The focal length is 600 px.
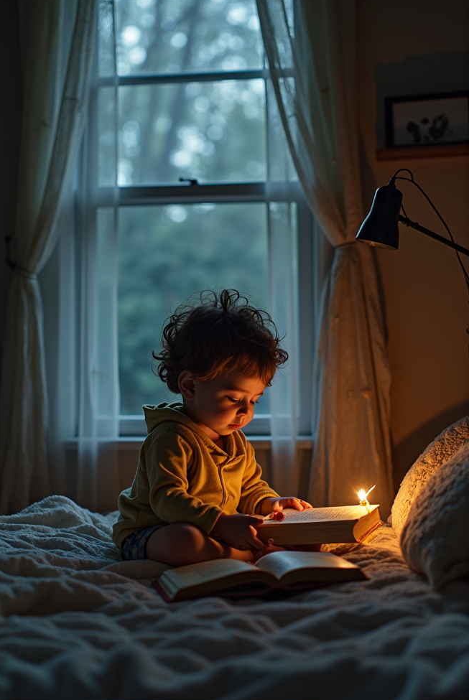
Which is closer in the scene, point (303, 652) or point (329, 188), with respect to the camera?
point (303, 652)

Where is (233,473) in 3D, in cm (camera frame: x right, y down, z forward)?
(0, 35, 167)

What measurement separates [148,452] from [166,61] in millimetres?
1835

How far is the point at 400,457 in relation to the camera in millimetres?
2356

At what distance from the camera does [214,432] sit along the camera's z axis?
166 centimetres

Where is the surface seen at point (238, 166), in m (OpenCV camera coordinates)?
(0.02, -0.79, 2.56)

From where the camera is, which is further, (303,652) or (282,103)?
(282,103)

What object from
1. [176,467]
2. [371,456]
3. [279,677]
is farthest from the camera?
[371,456]

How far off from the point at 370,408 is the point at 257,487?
2.13 ft

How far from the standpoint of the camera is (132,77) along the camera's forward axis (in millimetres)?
2573

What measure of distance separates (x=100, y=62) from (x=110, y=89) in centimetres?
12

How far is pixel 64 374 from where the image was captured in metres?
2.47

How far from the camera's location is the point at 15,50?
2.56 meters

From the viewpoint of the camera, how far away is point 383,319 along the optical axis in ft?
7.84

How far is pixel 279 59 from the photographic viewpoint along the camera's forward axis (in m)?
2.34

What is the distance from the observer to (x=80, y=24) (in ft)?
7.90

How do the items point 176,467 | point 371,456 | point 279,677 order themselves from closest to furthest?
point 279,677, point 176,467, point 371,456

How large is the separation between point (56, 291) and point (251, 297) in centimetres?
83

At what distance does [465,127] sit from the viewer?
234 cm

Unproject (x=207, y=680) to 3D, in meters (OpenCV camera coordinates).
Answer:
(-0.04, 0.46, 0.84)

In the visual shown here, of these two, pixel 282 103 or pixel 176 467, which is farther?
pixel 282 103

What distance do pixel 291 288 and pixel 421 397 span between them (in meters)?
0.67

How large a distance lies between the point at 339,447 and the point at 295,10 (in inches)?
67.8
